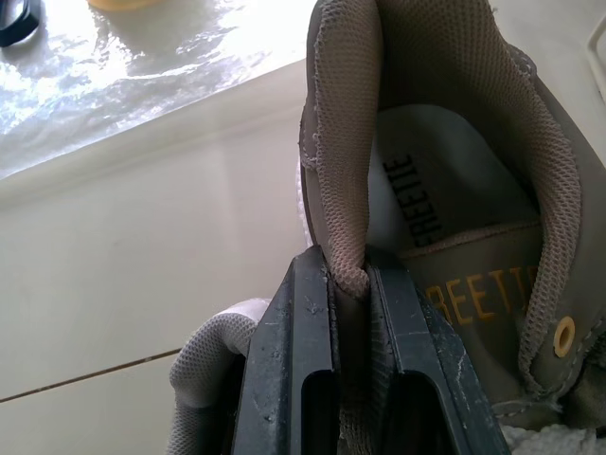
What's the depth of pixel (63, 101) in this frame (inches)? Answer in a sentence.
Seen from the camera, pixel (63, 101) lies at a depth of 7.8 in.

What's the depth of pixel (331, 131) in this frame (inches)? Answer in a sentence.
Seen from the camera, pixel (331, 131) lies at a depth of 3.1 in.

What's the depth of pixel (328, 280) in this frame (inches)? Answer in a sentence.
Seen from the camera, pixel (328, 280) lies at a depth of 3.0 in.

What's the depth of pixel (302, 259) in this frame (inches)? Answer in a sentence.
Seen from the camera, pixel (302, 259) lies at a depth of 3.3 in.

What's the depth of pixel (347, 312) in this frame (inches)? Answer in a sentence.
Seen from the camera, pixel (347, 312) lies at a depth of 3.0 in.

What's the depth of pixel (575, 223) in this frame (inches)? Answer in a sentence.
Seen from the camera, pixel (575, 223) lies at a depth of 2.9 in.

